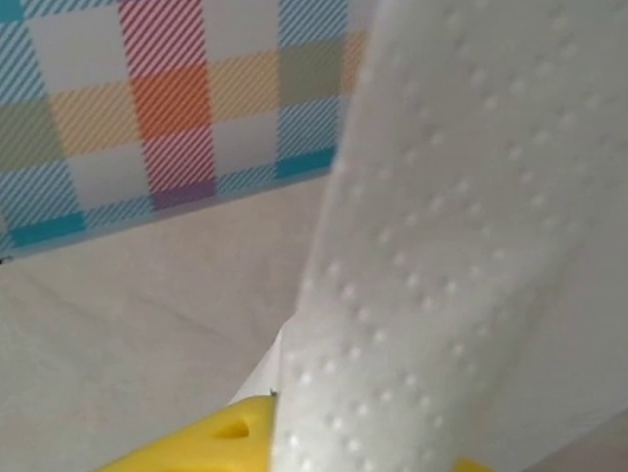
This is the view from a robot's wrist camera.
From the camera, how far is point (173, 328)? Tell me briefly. Around 64.0cm.
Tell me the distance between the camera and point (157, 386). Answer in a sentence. It's 59.6cm away.
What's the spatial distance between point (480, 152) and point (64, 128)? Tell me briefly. Best guess: 68.9cm.
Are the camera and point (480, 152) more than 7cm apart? No.
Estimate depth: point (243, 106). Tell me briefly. Roughly 75.5cm.
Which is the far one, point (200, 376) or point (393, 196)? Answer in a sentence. That would be point (200, 376).
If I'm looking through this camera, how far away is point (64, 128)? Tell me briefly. 66.8cm or so.
